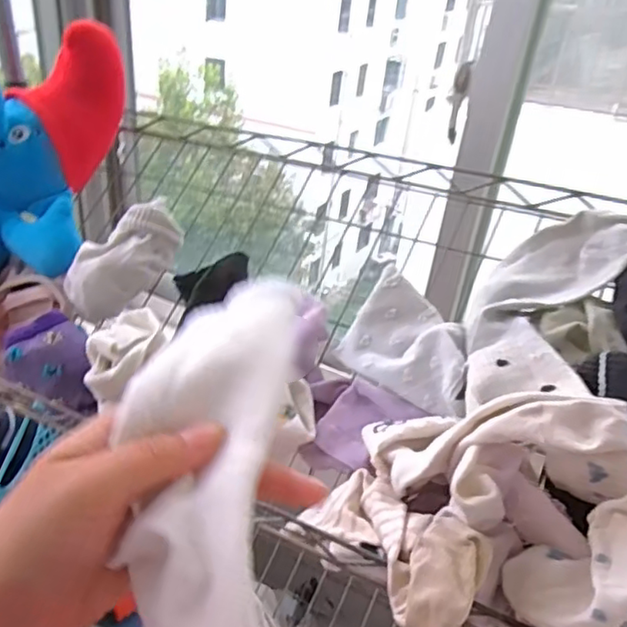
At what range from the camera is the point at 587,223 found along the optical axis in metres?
0.533

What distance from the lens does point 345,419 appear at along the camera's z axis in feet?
1.564

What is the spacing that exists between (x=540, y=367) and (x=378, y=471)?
0.128m

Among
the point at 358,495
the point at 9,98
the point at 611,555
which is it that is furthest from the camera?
the point at 9,98

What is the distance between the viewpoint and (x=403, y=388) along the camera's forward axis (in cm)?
47.2

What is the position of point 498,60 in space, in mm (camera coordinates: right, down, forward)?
(187, -259, 686)

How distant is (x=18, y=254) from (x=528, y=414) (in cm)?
48.6

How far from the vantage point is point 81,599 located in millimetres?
240

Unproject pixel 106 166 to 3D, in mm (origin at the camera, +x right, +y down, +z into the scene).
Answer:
(-376, -261, 1096)

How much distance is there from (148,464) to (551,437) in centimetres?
20.2

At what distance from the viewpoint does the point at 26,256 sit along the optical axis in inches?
22.89

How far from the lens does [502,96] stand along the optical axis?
0.699 m

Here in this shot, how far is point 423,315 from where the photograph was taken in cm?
50.8

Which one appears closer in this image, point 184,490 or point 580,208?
point 184,490

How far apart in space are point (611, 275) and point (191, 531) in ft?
1.274

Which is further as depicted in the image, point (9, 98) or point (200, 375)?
point (9, 98)

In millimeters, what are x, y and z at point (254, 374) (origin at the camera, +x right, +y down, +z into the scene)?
(-27, 28, 269)

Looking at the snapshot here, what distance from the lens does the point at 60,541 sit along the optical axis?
0.215 meters

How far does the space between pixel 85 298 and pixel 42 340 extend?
73mm

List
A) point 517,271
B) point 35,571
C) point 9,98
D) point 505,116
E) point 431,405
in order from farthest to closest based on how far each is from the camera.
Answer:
point 505,116 > point 9,98 > point 517,271 > point 431,405 > point 35,571

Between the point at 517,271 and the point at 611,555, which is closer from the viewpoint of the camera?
the point at 611,555

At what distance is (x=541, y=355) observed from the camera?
433 millimetres

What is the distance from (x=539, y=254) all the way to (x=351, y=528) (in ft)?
0.918
